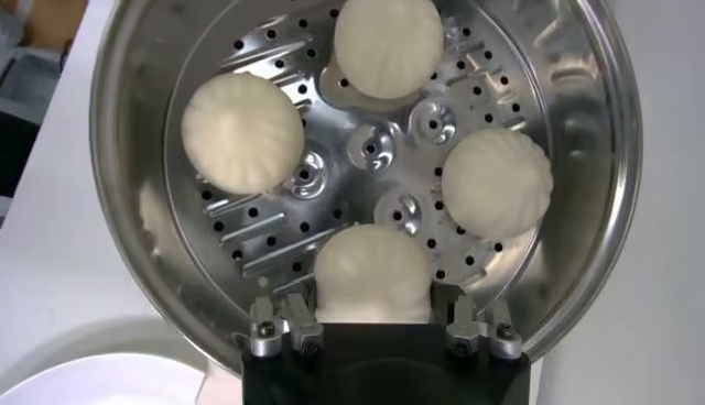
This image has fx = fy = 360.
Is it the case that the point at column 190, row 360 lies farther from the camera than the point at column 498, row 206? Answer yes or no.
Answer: Yes
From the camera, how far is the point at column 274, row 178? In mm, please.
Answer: 230
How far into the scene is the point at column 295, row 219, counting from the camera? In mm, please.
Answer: 254
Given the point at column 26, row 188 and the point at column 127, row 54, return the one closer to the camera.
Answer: point at column 127, row 54
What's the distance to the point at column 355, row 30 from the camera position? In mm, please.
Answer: 228
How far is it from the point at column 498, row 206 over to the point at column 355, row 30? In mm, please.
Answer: 145
